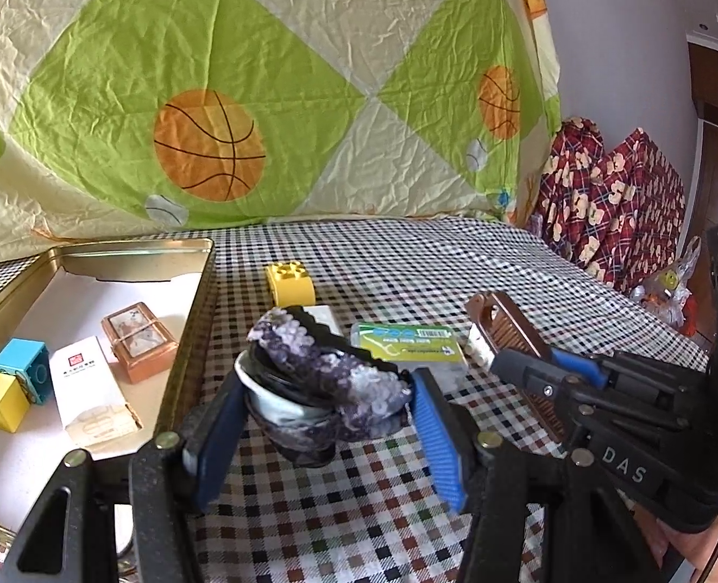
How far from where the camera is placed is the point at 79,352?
0.505 feet

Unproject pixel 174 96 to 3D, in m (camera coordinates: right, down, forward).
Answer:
(-0.229, -0.250, 0.320)

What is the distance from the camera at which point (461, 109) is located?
530mm

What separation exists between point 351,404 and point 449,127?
1.875 feet

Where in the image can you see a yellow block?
(2, 400)

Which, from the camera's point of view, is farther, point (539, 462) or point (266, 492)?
point (266, 492)

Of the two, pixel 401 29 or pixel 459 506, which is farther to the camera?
pixel 401 29

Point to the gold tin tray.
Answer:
(67, 251)

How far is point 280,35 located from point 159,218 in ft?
1.03

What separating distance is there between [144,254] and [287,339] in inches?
9.89

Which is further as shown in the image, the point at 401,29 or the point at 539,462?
the point at 401,29

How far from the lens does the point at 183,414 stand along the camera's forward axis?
0.14 m

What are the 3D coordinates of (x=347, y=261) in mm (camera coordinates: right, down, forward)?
(-14, -36, 407)

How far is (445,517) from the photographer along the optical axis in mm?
136

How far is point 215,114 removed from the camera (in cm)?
36.0

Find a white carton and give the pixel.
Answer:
[92,392]

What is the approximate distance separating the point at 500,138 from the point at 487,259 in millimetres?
312

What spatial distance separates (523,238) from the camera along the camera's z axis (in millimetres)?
584

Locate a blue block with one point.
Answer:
[24, 362]

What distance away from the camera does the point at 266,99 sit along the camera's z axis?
382mm

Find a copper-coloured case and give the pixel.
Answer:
[140,340]

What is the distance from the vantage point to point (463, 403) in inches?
8.37
